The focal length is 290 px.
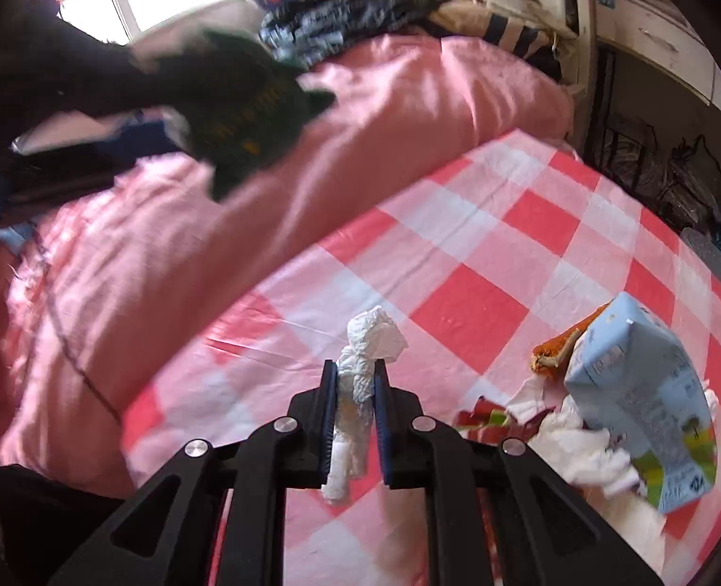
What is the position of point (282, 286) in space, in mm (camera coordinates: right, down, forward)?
(-56, -5, 204)

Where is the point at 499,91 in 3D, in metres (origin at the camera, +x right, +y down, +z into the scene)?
(0.188, -0.272, 0.288)

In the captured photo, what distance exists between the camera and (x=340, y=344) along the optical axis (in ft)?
0.566

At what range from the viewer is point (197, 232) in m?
0.208

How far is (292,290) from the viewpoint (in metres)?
0.200

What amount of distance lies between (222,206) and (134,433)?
0.658 feet

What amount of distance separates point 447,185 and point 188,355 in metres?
0.253

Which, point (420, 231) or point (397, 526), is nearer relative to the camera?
point (397, 526)

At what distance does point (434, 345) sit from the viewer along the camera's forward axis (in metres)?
0.162

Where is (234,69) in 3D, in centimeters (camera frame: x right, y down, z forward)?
(-3.8, -6.8, 6.2)

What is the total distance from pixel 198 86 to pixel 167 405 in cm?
19.2

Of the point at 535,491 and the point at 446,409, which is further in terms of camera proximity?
the point at 446,409

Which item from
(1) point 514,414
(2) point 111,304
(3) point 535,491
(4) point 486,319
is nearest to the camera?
(3) point 535,491

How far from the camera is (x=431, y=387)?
14.9 cm

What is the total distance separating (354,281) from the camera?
196 mm

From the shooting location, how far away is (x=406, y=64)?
0.310 meters

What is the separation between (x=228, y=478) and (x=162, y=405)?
5.83 inches

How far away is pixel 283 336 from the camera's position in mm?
181

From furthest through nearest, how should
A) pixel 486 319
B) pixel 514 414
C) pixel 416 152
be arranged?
pixel 416 152, pixel 486 319, pixel 514 414

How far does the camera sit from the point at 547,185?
217mm

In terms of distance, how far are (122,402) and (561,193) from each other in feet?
1.417

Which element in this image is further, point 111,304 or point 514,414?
point 111,304

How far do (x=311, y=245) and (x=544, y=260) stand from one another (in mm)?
177
